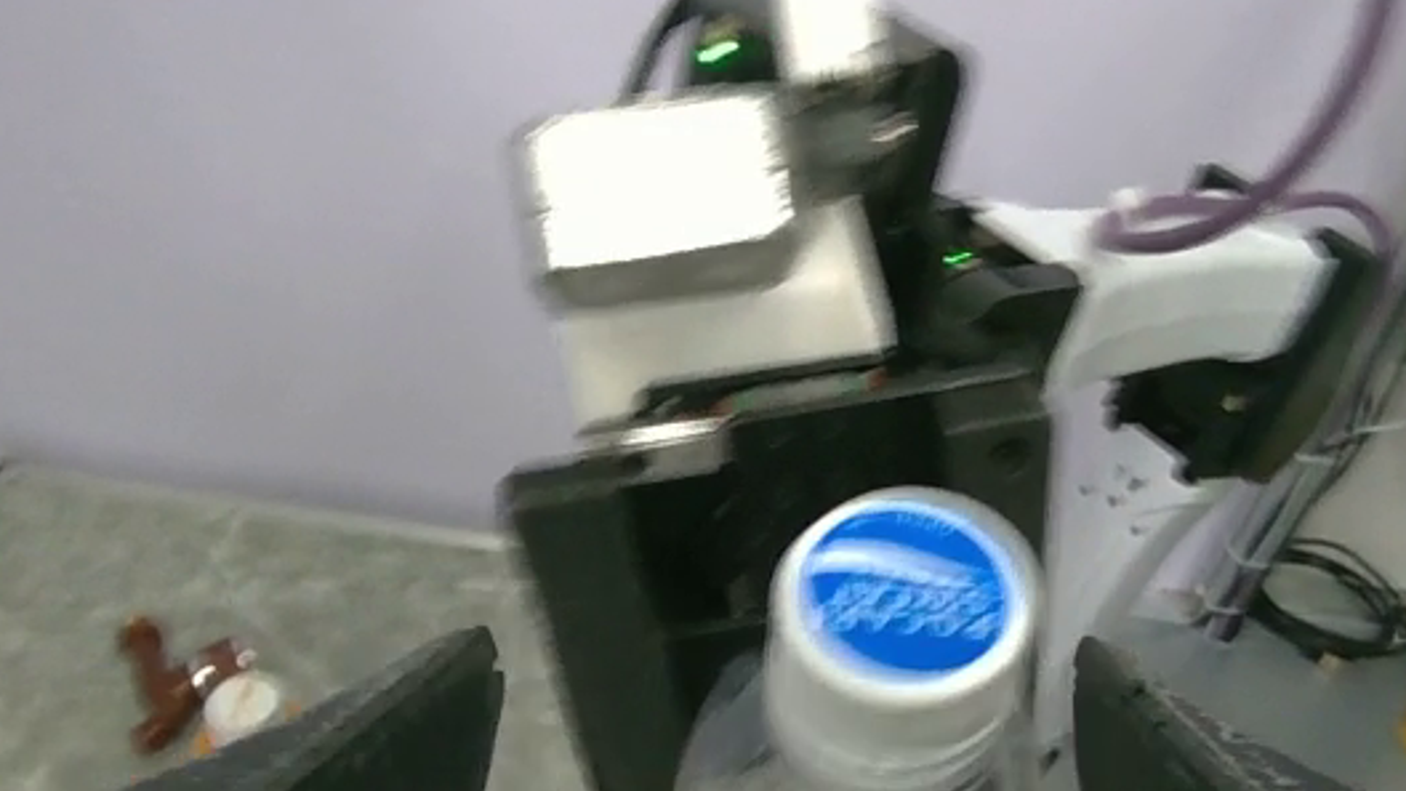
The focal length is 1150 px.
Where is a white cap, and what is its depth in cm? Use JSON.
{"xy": [906, 573], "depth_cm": 13.4}
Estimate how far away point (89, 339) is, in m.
0.834
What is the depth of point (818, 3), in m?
0.185
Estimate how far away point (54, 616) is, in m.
0.775
